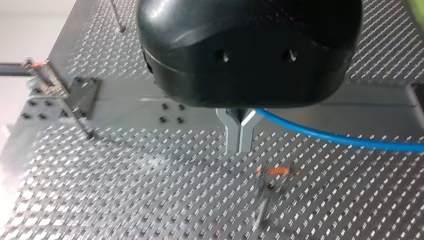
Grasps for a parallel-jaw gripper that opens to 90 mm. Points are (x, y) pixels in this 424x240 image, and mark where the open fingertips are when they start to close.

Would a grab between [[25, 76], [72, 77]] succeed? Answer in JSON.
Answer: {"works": true}

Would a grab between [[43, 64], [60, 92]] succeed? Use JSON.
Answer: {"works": true}

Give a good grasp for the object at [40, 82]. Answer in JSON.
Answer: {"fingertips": [[23, 79], [72, 76]]}

